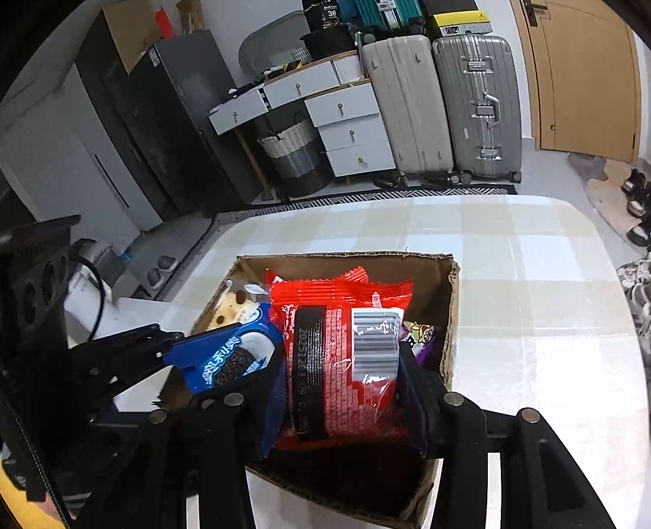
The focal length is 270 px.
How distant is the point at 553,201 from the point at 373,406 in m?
0.43

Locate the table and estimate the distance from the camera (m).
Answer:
(526,286), 0.234 m

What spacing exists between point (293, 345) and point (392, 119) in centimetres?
140.2

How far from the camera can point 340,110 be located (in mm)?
1266

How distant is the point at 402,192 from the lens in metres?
1.37

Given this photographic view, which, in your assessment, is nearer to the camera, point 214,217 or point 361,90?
point 361,90

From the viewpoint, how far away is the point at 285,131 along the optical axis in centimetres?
144.6

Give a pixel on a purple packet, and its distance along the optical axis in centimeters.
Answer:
(422, 337), 14.5 centimeters

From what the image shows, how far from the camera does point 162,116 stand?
1.52 meters

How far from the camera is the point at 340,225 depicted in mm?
427

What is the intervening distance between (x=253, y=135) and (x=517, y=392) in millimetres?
1903

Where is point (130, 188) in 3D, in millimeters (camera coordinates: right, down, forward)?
(-2231, -902, 2364)

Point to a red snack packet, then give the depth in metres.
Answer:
(343, 355), 0.109 metres

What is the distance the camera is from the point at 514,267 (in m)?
0.26

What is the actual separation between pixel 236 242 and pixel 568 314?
55.0cm

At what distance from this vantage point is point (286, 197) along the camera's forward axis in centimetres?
181.8

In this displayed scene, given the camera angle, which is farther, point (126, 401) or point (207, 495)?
point (126, 401)

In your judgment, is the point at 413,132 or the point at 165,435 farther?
the point at 413,132

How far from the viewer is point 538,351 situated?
0.596ft

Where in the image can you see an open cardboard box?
(450, 295)

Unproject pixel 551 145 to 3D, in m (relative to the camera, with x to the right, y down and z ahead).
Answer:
(1.575, -0.898, 1.246)
